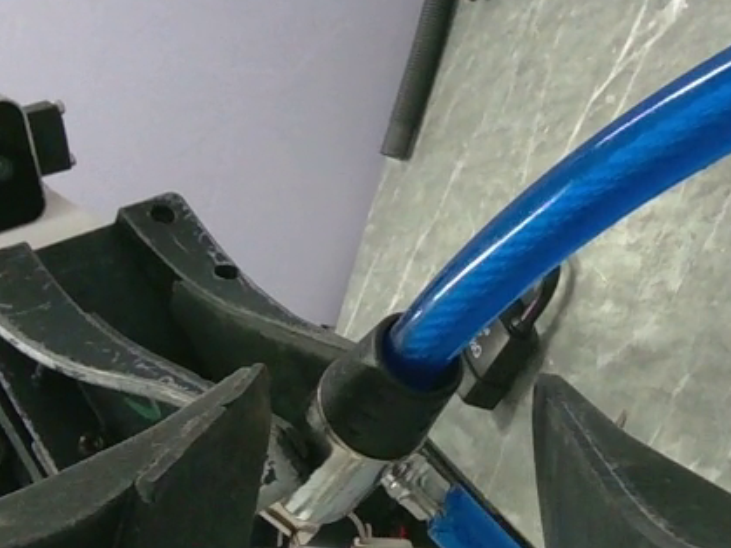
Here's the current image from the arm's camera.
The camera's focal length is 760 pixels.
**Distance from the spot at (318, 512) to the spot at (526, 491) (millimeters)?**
220 millimeters.

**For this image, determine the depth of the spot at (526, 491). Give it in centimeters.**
36.1 centimeters.

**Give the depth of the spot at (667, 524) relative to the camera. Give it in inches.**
2.8 inches.

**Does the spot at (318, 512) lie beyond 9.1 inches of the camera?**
No.

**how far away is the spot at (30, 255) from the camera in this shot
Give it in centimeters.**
22.2 centimeters.

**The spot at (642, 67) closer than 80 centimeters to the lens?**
Yes.

